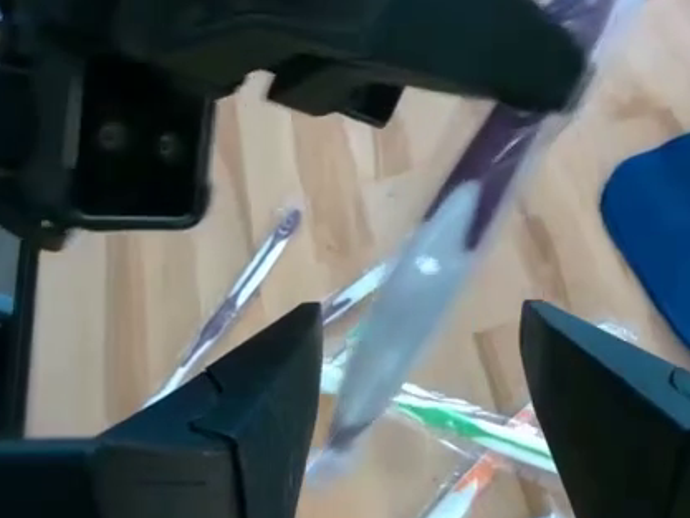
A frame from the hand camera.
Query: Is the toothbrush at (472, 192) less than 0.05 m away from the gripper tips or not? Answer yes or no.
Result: yes
